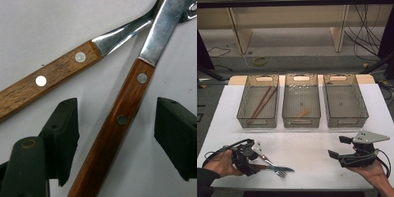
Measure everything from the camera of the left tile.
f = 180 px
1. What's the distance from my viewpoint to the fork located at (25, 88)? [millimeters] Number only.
104
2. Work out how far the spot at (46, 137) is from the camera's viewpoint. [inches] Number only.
3
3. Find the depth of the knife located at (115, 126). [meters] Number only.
0.10
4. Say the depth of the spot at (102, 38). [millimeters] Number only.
104
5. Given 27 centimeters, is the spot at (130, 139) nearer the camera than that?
yes
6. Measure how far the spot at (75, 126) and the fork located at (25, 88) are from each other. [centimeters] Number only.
4
